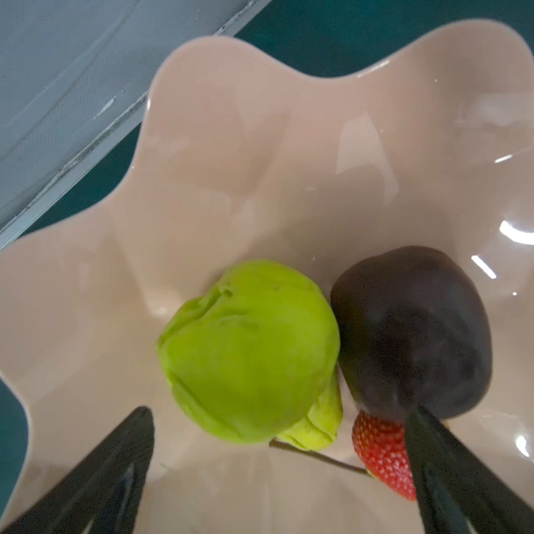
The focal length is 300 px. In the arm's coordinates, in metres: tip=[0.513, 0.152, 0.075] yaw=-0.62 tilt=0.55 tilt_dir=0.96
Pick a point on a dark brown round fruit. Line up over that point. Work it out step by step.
Dark brown round fruit: pixel (408, 306)
Spot straight below the gripper: (276, 432)
Error right in the image ≈ 0.045 m
Error up in the image ≈ 0.037 m
Image right, in the arm's axes = (cos(yaw), sin(yaw)) = (cos(-0.62), sin(-0.62)) = (0.814, -0.581)
Image up, in the arm's axes = (-sin(yaw), cos(yaw)) = (0.581, 0.814)
Move = error right · image right + error up · image up = 0.045 · (0.814, -0.581) + 0.037 · (0.581, 0.814) = (0.058, 0.004) m
Goal = tip + move = (0.513, 0.152) + (0.058, 0.004) = (0.571, 0.156) m
Distance to move = √(0.058² + 0.004²) = 0.058 m
Lined up before the move (within 0.02 m)? 0.058 ≥ 0.02, so no
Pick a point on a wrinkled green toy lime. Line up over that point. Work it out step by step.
Wrinkled green toy lime: pixel (248, 343)
Spot straight below the gripper: (276, 432)
Error right in the image ≈ -0.008 m
Error up in the image ≈ 0.027 m
Image right, in the arm's axes = (cos(yaw), sin(yaw)) = (cos(-0.62), sin(-0.62)) = (0.814, -0.581)
Image up, in the arm's axes = (-sin(yaw), cos(yaw)) = (0.581, 0.814)
Move = error right · image right + error up · image up = -0.008 · (0.814, -0.581) + 0.027 · (0.581, 0.814) = (0.009, 0.027) m
Goal = tip + move = (0.513, 0.152) + (0.009, 0.027) = (0.522, 0.179) m
Distance to move = √(0.009² + 0.027²) = 0.028 m
Lined up before the move (within 0.02 m)? 0.028 ≥ 0.02, so no
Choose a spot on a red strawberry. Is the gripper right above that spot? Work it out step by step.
Red strawberry: pixel (378, 436)
Spot straight below the gripper: (276, 432)
Error right in the image ≈ 0.043 m
Error up in the image ≈ -0.015 m
Image right, in the arm's axes = (cos(yaw), sin(yaw)) = (cos(-0.62), sin(-0.62)) = (0.814, -0.581)
Image up, in the arm's axes = (-sin(yaw), cos(yaw)) = (0.581, 0.814)
Move = error right · image right + error up · image up = 0.043 · (0.814, -0.581) + (-0.015) · (0.581, 0.814) = (0.026, -0.037) m
Goal = tip + move = (0.513, 0.152) + (0.026, -0.037) = (0.539, 0.115) m
Distance to move = √(0.026² + (-0.037)²) = 0.045 m
Lined up (within 0.02 m)? 0.045 ≥ 0.02, so no
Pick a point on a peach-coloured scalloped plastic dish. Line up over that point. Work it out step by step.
Peach-coloured scalloped plastic dish: pixel (289, 167)
Spot straight below the gripper: (276, 432)
Error right in the image ≈ 0.007 m
Error up in the image ≈ 0.092 m
Image right, in the arm's axes = (cos(yaw), sin(yaw)) = (cos(-0.62), sin(-0.62)) = (0.814, -0.581)
Image up, in the arm's axes = (-sin(yaw), cos(yaw)) = (0.581, 0.814)
Move = error right · image right + error up · image up = 0.007 · (0.814, -0.581) + 0.092 · (0.581, 0.814) = (0.059, 0.071) m
Goal = tip + move = (0.513, 0.152) + (0.059, 0.071) = (0.572, 0.223) m
Distance to move = √(0.059² + 0.071²) = 0.092 m
Lined up before the move (within 0.02 m)? 0.092 ≥ 0.02, so no
